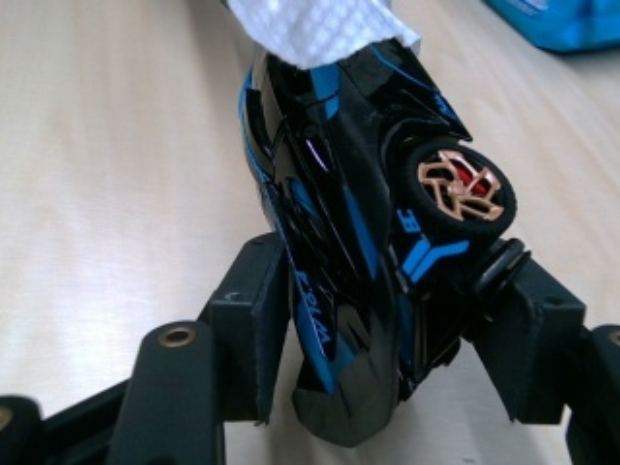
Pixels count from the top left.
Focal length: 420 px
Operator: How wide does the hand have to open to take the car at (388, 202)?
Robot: About 4.5 centimeters
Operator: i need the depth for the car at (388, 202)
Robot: About 6.8 centimeters
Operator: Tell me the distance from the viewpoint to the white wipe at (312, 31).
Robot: About 8.3 centimeters
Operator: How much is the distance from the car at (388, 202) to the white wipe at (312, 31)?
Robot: About 4.0 centimeters
